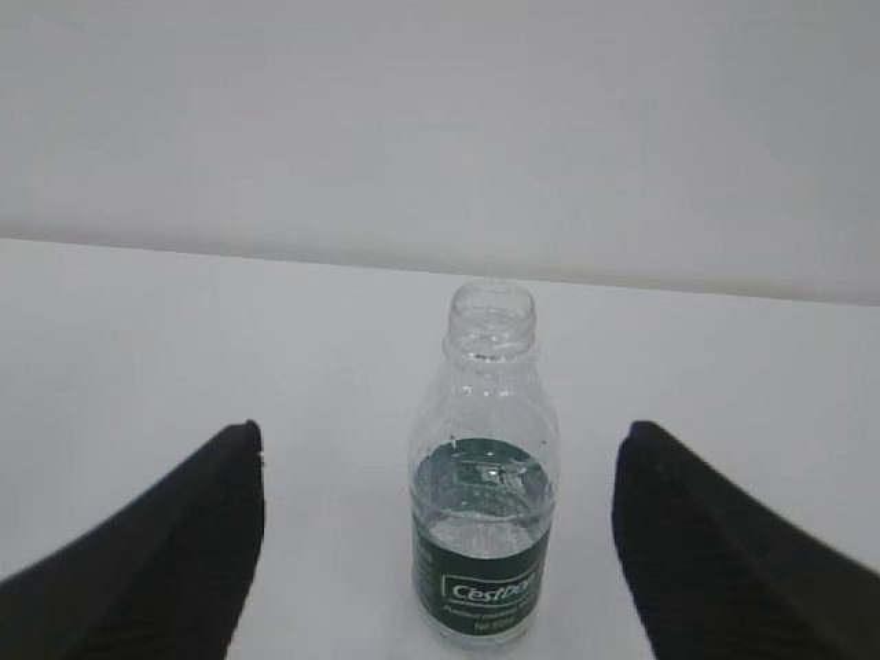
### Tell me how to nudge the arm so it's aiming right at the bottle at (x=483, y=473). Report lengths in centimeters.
right 1.8, down 8.3

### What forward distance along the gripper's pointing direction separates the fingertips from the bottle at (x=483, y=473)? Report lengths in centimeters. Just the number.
9.6

